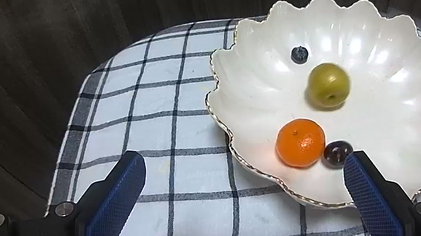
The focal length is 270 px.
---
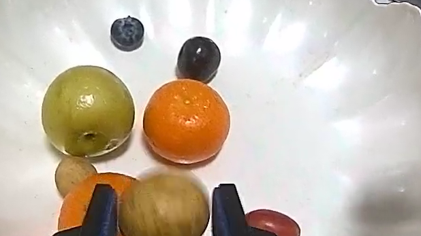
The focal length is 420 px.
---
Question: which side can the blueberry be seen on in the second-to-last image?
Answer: Right.

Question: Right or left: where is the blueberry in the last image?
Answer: Left.

